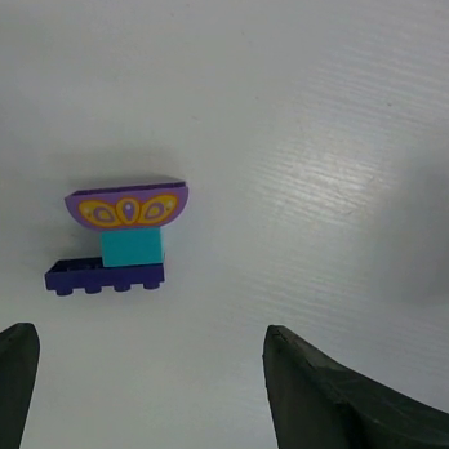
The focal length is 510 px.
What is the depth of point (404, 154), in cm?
27.5
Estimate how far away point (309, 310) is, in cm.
30.0
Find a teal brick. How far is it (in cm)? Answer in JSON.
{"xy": [125, 247], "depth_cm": 26.2}
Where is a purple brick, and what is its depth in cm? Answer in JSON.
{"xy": [70, 275], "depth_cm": 26.6}
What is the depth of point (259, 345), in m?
0.307
